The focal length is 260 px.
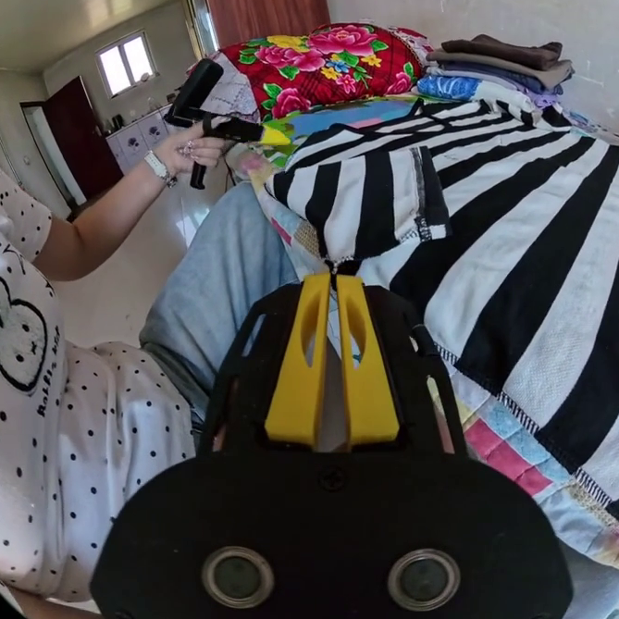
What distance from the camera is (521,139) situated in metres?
0.33

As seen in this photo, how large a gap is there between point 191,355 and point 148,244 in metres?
1.97

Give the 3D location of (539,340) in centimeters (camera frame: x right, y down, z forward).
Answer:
(14.8, 2.5, 12.8)

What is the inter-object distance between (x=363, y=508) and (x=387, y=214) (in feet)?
0.84

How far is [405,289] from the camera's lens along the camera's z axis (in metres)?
0.21

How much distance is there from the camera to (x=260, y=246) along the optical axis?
0.52m

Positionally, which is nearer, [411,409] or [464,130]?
[411,409]

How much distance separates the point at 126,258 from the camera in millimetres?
1844

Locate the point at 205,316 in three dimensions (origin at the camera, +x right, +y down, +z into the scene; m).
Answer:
(-0.187, 0.015, 0.454)

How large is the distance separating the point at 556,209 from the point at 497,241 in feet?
0.36

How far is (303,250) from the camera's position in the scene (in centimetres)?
38.0

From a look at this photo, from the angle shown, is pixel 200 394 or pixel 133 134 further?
pixel 133 134

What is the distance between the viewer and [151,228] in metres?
2.11

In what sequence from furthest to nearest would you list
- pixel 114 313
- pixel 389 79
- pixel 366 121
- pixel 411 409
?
pixel 114 313 → pixel 389 79 → pixel 366 121 → pixel 411 409

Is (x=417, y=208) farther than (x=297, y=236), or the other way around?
(x=297, y=236)

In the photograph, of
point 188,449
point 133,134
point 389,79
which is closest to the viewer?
point 188,449

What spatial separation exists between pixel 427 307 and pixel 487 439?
0.13 m

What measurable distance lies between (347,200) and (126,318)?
1.60 meters

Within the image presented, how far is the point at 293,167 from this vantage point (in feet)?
1.33

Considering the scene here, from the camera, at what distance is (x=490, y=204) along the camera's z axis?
0.709ft

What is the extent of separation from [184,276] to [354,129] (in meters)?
0.46

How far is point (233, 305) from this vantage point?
0.48 metres

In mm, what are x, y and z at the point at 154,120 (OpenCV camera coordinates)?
(-2600, -2931, 3131)
